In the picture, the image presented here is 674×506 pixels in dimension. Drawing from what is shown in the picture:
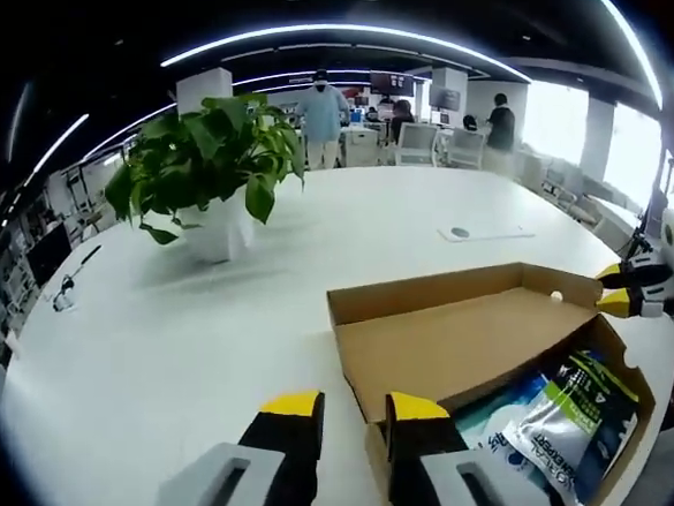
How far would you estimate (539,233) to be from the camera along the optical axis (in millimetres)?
482

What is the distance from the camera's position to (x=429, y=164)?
2445 mm

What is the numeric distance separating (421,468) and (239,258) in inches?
17.22

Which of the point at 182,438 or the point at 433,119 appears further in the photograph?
the point at 433,119

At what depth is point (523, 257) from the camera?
15.35 inches

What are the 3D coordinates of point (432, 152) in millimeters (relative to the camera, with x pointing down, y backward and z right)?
(-1138, -2379, 1024)

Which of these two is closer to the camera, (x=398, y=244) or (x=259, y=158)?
(x=259, y=158)

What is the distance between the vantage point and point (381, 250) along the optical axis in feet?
1.382

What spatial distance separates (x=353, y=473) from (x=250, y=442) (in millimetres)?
154

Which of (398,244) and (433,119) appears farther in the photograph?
(433,119)

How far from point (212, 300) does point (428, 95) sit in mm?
3613

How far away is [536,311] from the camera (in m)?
0.209

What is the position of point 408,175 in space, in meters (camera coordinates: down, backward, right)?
(-0.291, -0.840, 0.257)

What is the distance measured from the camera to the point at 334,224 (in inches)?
20.34

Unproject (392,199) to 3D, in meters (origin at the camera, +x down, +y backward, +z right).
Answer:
(-0.144, -0.627, 0.145)

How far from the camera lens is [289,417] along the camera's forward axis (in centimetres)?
7.5

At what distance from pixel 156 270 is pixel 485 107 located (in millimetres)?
6093

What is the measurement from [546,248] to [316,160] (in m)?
2.531

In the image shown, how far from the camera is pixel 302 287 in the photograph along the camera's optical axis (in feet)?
1.150

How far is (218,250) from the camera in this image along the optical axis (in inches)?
16.20

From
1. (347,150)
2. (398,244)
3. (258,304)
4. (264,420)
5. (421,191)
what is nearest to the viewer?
(264,420)

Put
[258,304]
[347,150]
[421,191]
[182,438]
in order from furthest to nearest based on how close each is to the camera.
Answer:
[347,150] → [421,191] → [258,304] → [182,438]

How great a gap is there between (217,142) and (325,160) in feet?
8.417
